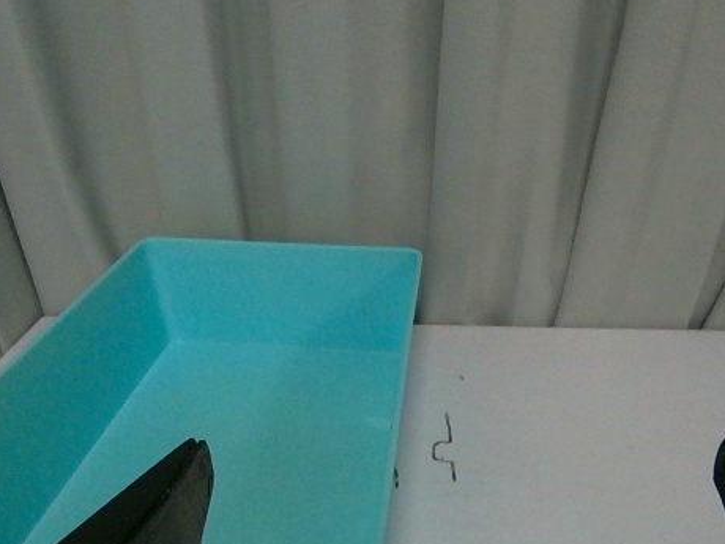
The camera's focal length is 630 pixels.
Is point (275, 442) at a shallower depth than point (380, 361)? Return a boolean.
true
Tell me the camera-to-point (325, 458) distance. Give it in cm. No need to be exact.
It's 44cm away.
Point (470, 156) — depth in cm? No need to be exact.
Point (470, 156) sits about 50cm away.
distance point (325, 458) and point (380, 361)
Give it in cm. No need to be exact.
roughly 12cm
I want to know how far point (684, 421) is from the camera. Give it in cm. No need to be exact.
Maybe 47cm.
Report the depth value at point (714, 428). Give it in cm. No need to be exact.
Roughly 47cm.
